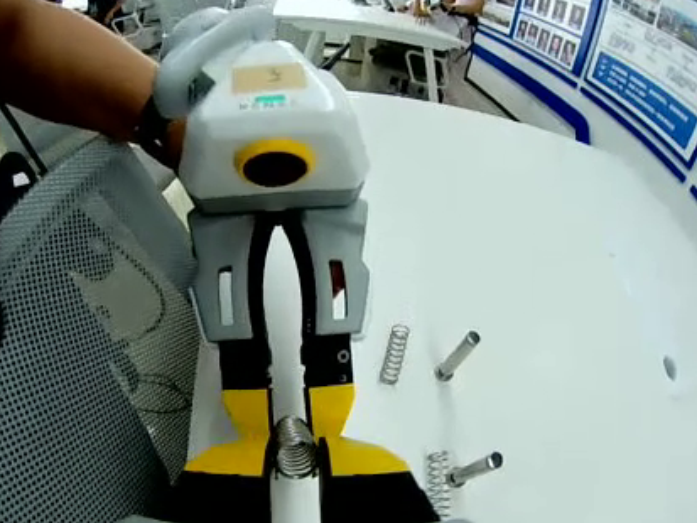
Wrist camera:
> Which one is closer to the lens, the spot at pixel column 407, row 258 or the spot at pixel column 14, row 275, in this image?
The spot at pixel column 14, row 275.
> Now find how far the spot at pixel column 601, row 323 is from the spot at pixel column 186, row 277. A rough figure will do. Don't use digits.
Four hundred eighty-eight millimetres.
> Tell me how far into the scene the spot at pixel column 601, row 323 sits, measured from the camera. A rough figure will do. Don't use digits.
Three hundred sixty-six millimetres.
